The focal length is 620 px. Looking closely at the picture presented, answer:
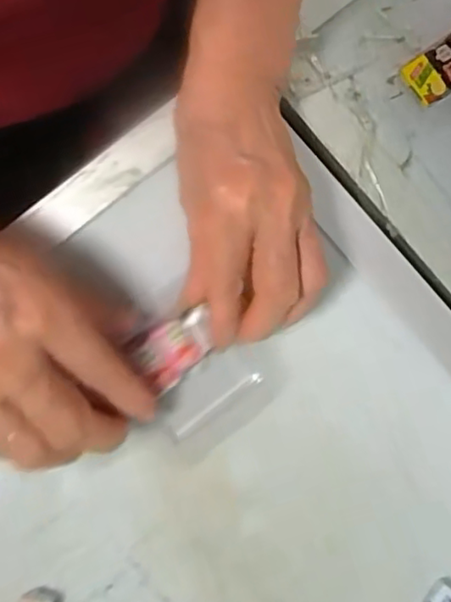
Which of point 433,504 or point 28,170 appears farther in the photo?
point 28,170

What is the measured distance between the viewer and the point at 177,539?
0.327 metres

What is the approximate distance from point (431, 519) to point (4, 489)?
21.4 cm

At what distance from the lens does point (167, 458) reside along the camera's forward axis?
32.4 cm

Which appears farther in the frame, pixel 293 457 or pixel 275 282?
pixel 293 457

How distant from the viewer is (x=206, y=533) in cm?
32.8

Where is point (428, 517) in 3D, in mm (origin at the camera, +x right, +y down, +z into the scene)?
(103, 108, 329)

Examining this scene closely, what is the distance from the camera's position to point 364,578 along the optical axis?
32.6 cm

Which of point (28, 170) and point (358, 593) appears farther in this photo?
point (28, 170)

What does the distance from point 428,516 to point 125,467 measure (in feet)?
0.507

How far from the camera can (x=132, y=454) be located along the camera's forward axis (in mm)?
324

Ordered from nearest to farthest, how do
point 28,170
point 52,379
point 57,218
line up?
point 52,379 < point 57,218 < point 28,170

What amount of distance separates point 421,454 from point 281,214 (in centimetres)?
15.1

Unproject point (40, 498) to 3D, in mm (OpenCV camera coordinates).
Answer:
(-90, 95, 324)

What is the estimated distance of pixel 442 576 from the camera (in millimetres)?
331

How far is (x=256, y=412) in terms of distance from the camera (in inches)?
12.74

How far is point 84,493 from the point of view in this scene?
1.064 feet

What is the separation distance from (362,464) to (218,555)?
84mm

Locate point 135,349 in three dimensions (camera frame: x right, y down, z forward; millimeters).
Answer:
(-44, 23, 313)

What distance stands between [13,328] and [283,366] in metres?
0.134

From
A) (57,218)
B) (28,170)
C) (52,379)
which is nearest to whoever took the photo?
(52,379)

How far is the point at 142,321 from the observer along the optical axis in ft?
1.038

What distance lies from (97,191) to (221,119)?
0.086 metres
